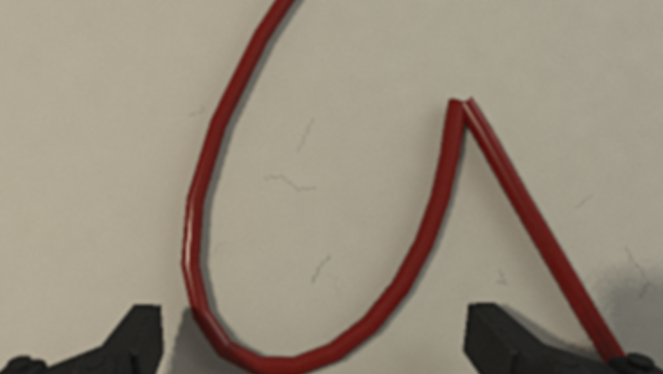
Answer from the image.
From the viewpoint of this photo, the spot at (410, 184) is six inches away.
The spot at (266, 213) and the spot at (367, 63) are two inches apart.
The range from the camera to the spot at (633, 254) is six inches.
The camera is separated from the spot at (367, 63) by six inches.
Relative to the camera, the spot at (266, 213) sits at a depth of six inches.
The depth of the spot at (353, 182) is six inches.
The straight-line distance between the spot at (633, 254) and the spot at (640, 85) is two inches.
